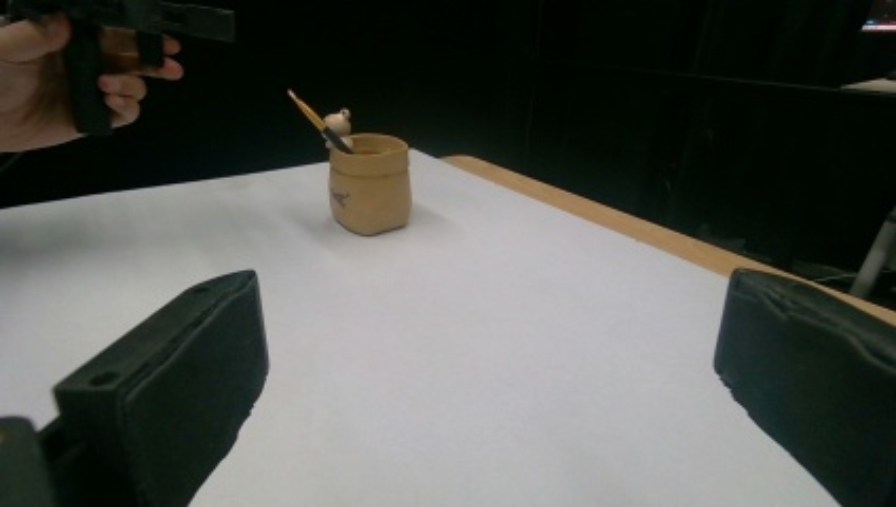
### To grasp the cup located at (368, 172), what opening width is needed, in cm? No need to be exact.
7 centimetres.

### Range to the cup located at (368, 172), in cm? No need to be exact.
40 centimetres.

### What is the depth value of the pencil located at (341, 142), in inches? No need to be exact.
16 inches.

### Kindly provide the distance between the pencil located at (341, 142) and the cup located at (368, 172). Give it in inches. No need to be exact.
2 inches.

